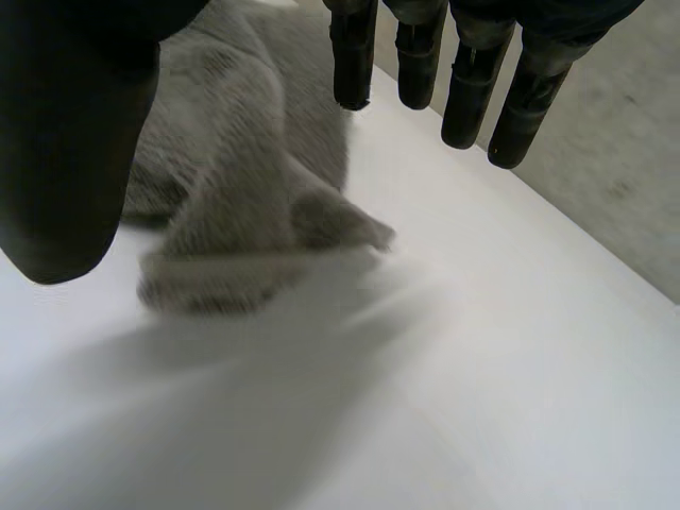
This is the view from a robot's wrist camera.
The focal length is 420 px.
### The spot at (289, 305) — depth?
Approximately 28.8 centimetres

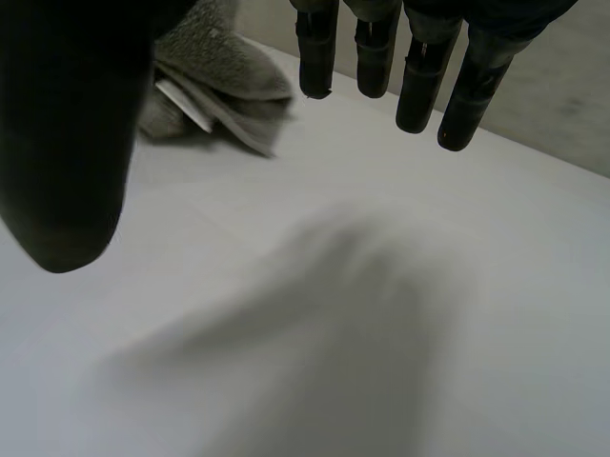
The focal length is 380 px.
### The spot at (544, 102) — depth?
Approximately 54.8 centimetres

